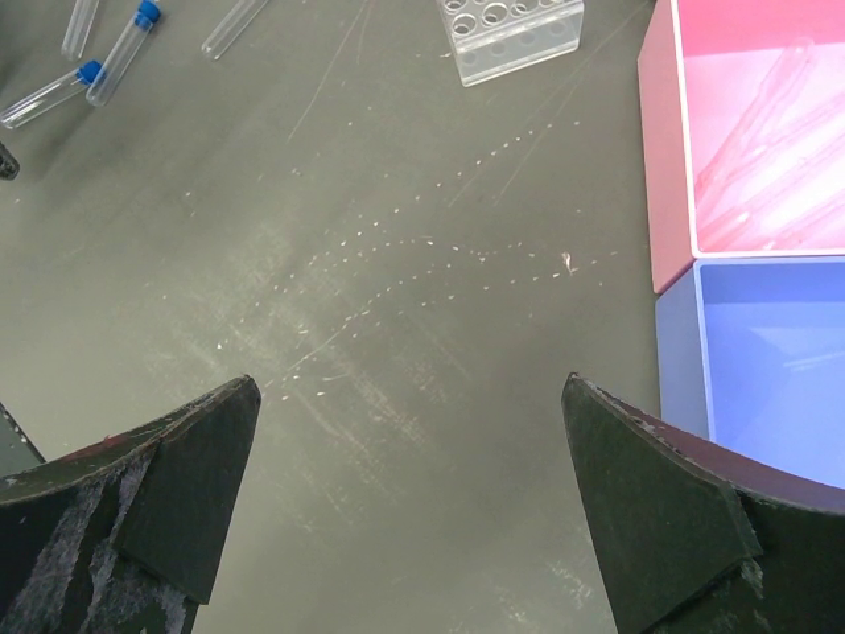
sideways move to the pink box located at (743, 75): Right 190 mm
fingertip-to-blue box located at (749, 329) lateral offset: Right 176 mm
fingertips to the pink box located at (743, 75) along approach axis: 217 mm
